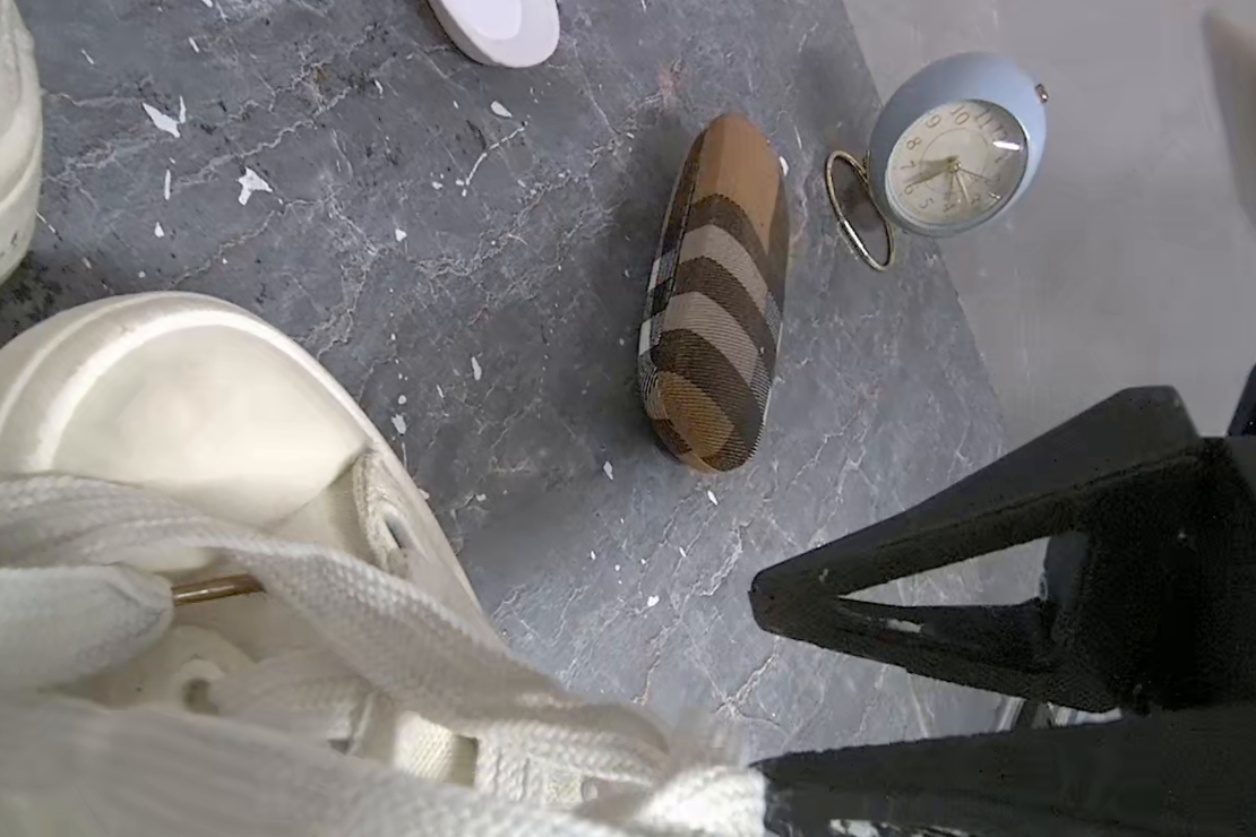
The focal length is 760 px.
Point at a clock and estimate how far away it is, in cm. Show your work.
Position in the image: (963, 124)
Edges: (897, 90), (984, 222)
Size in pixels = sqrt((984 - 897)**2 + (222 - 90)**2) = 158 px
Physical size ~ 8.5 cm
Depth = focal length * physical size / size in pixels = 760 * 8.5 / 158 = 40.9 cm
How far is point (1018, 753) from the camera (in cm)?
10.6
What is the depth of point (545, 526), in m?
0.25
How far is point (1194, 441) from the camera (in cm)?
12.4
